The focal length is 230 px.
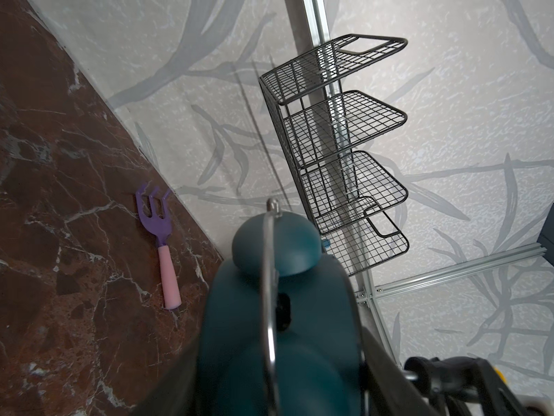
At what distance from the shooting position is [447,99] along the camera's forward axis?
47.8 cm

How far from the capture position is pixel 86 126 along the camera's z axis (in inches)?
14.46

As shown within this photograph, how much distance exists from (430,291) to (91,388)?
0.913m

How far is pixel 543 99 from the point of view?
481 millimetres

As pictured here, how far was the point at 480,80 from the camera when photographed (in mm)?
458

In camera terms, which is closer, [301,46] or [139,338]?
[139,338]

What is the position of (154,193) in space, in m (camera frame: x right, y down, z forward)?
(-0.241, -0.027, 0.467)

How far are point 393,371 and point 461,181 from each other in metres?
0.709

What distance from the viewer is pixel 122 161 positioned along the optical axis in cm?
41.4

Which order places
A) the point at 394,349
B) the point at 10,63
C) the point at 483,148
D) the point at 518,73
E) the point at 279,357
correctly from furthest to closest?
the point at 394,349
the point at 483,148
the point at 518,73
the point at 10,63
the point at 279,357

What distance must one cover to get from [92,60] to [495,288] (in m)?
1.172

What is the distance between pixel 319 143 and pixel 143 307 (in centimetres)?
43.7

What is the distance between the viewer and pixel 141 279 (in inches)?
15.01

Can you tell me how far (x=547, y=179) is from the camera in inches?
23.80

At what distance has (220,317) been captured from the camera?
0.248ft

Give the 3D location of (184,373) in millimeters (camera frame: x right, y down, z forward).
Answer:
(-28, 46, 70)

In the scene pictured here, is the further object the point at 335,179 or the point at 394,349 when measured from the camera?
the point at 394,349
